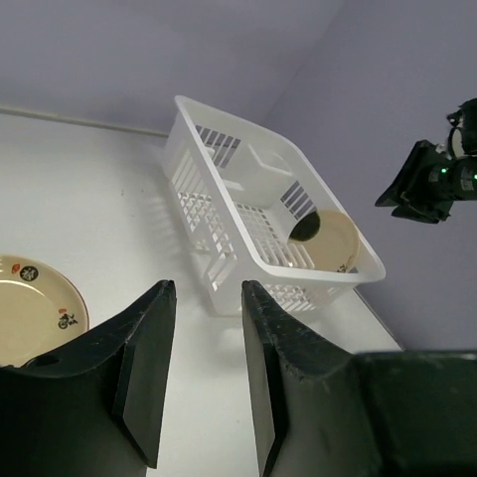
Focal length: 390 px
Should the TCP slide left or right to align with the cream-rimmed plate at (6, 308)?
left

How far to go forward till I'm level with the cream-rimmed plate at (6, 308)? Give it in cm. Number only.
11.9

